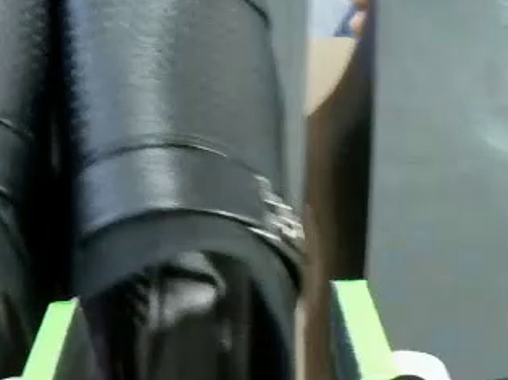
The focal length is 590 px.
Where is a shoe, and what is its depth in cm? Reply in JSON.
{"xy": [187, 235], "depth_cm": 15.3}
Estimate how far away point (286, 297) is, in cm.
16.4
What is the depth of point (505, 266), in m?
0.281
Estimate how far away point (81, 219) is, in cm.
16.5
